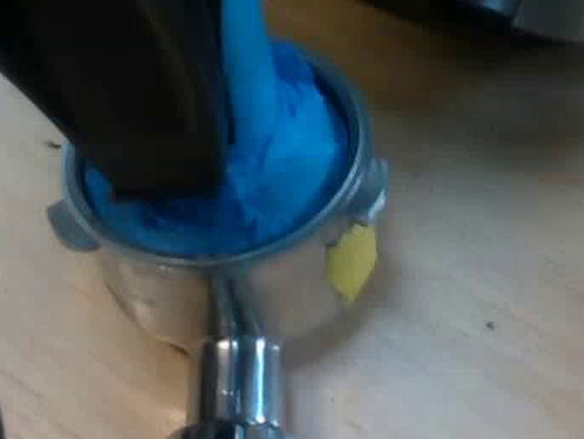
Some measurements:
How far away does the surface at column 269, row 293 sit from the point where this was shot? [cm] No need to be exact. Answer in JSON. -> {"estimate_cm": 19}
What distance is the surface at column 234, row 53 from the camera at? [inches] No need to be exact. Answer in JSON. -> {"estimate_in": 7}
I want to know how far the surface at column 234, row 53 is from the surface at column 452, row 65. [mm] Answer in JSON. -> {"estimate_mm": 105}
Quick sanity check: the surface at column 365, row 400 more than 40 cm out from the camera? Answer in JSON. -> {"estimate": false}
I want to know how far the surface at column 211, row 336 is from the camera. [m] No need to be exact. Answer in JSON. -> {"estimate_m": 0.20}
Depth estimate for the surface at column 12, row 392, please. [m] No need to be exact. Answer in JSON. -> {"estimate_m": 0.21}
